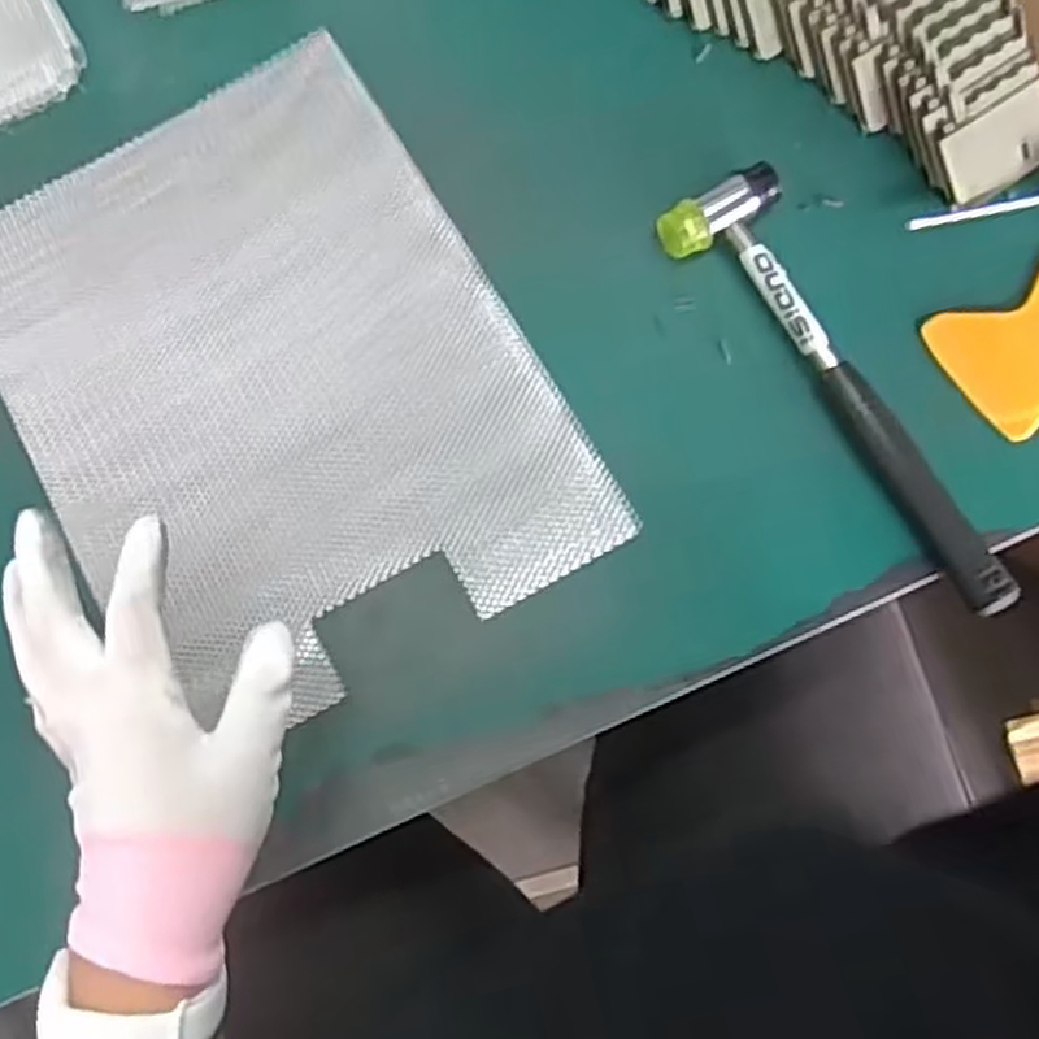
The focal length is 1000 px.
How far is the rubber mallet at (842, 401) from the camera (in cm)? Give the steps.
Edges: (723, 181), (981, 616)
Physical size ≈ 24.8 cm
Size in the image = √((981 − 723)² + (616 − 181)²) = 506 px
Depth = focal length × physical size / size in the image = 1000 × 24.8 / 506 = 49.0 cm
